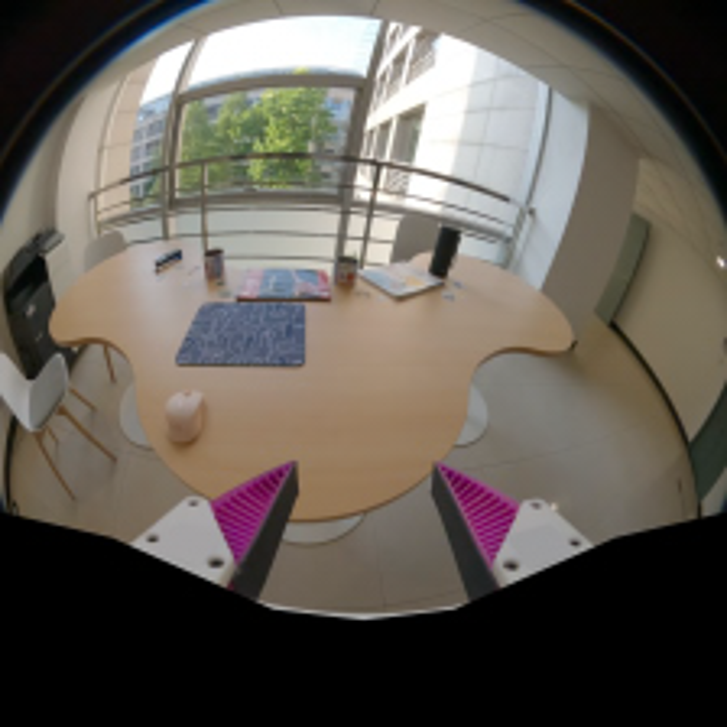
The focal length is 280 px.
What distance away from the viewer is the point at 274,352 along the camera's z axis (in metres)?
0.598

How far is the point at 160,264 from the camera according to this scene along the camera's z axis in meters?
0.836

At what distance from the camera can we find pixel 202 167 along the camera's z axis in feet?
4.744

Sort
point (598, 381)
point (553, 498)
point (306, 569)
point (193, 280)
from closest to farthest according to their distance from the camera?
point (193, 280)
point (306, 569)
point (553, 498)
point (598, 381)

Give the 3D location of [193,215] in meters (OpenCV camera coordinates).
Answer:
(-1.396, -1.197, 1.766)

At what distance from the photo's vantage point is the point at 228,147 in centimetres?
144.0

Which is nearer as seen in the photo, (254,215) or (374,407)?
(374,407)

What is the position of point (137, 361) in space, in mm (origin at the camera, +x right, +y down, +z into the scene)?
(-526, -1, 502)

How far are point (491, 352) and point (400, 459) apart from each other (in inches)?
17.85

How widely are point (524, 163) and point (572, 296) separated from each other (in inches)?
51.99

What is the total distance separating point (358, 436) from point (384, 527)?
790mm

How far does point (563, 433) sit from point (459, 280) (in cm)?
132.4

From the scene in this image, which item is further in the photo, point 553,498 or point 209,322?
point 553,498

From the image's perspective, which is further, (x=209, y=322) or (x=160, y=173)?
(x=160, y=173)

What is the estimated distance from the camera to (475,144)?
1.987 metres

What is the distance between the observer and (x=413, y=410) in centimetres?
54.3

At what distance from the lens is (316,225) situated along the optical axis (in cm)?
199.7

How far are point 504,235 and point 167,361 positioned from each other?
265.3 cm

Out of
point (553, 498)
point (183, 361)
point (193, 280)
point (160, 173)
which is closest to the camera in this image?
point (183, 361)

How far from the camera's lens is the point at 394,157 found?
5.841 ft

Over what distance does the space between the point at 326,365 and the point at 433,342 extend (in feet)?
0.974

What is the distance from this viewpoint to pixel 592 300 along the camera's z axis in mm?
1943

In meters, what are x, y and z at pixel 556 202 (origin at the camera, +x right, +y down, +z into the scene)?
(1.562, -1.295, 1.604)
